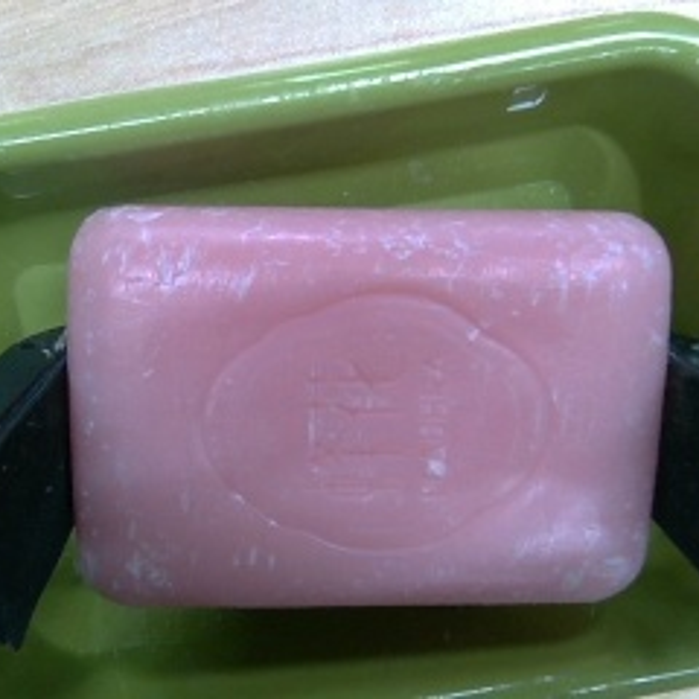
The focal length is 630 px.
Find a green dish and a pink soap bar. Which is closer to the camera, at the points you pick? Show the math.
Green dish: pixel (610, 112), depth ~ 9.0 cm
Pink soap bar: pixel (371, 377), depth ~ 6.9 cm
Comparison: 6.9 < 9.0
Closer: pink soap bar
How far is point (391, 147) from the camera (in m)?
0.09
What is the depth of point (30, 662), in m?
0.10
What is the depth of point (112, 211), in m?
0.07
